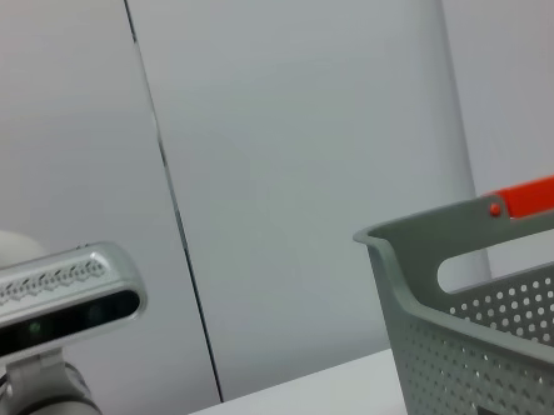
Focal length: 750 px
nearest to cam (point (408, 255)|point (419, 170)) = point (408, 255)
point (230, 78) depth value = 87 centimeters
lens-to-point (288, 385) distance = 82 centimeters
